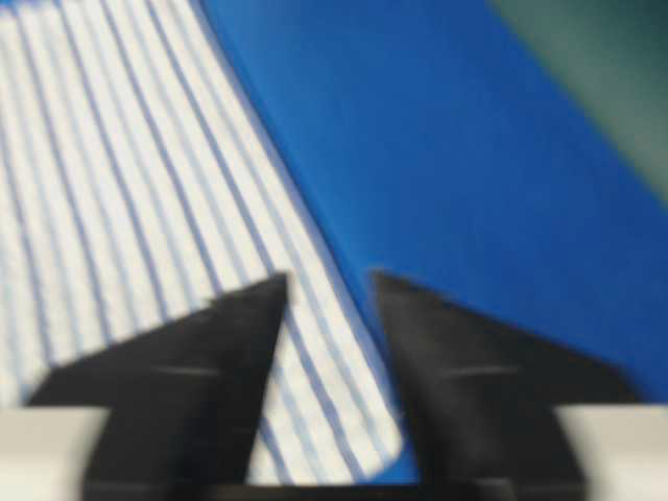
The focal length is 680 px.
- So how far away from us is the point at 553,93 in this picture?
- Depth: 0.393 m.
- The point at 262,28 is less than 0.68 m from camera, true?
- Yes.
